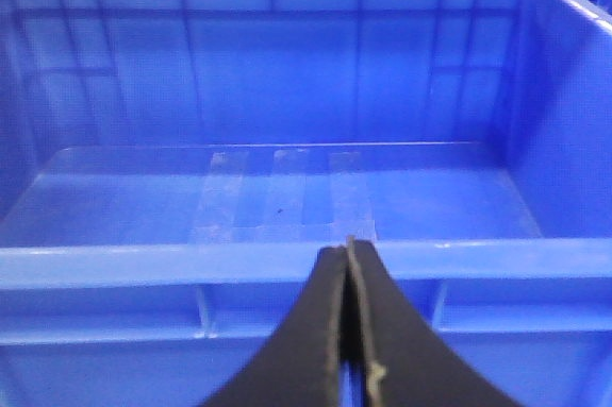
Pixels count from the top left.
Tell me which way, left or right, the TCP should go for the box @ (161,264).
left

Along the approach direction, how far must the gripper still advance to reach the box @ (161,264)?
1.1 inches

